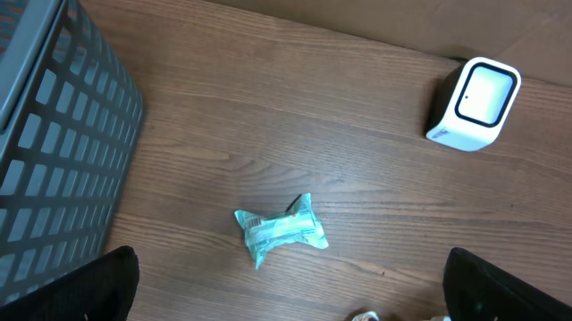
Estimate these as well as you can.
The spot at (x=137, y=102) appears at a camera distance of 41.4 cm.
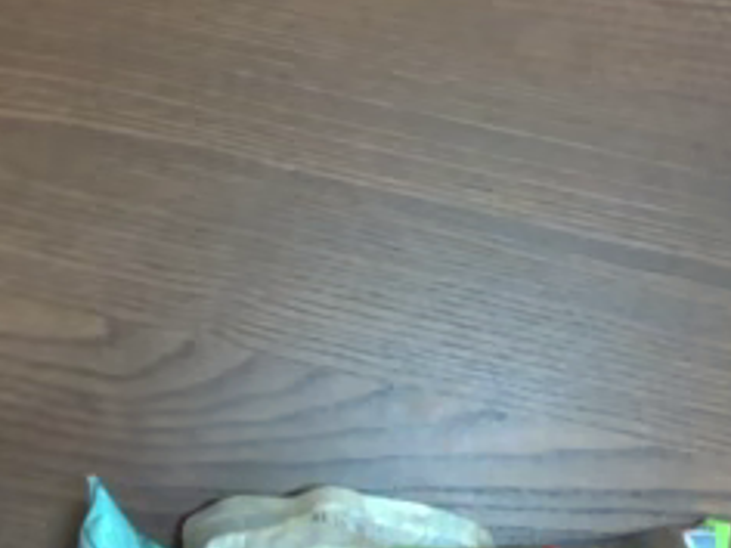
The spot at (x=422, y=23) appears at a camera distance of 50.7 cm.
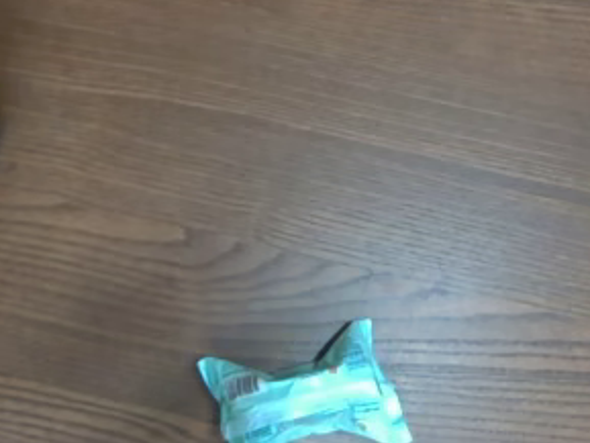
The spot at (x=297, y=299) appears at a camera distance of 45.8 cm.
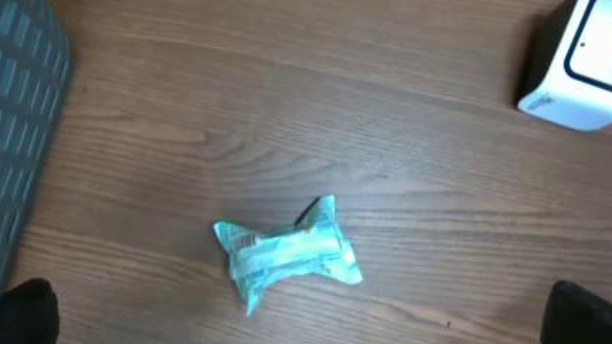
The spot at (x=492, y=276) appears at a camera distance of 47.2 cm.
